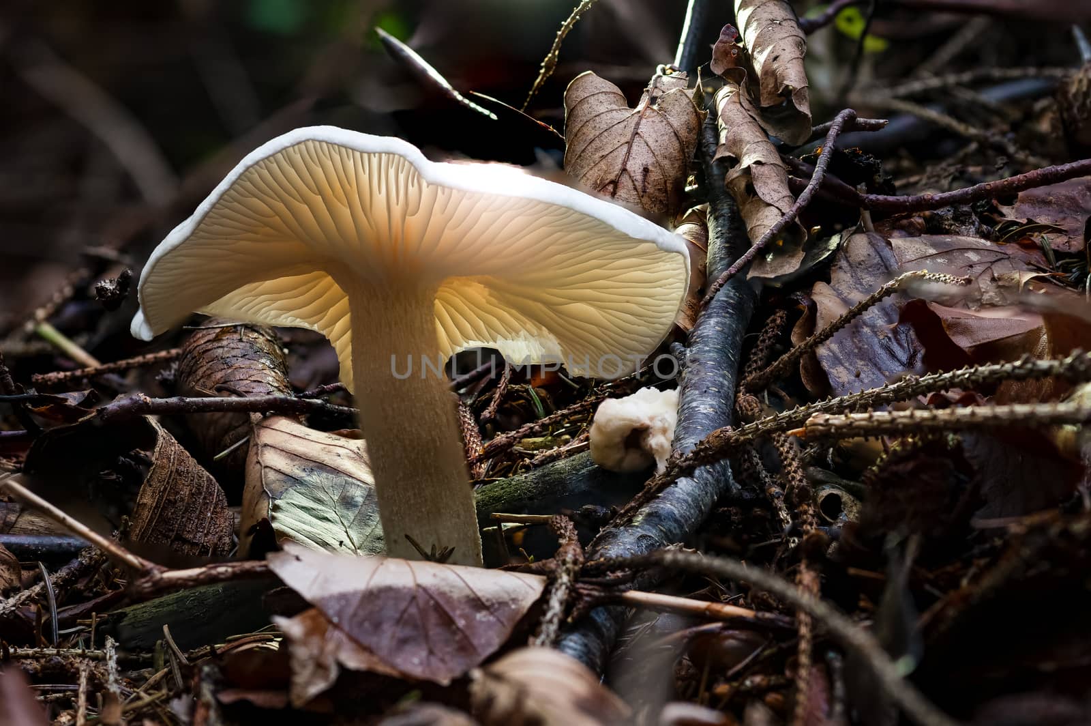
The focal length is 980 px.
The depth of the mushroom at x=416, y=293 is 153 millimetres.
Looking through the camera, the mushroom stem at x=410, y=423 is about 148 millimetres away.
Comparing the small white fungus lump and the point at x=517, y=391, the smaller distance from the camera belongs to the small white fungus lump.
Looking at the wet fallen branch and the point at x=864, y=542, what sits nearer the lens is the point at x=864, y=542.
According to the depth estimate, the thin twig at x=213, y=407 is 162 millimetres from the camera.
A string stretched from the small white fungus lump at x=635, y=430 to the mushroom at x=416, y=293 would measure 40 millimetres.
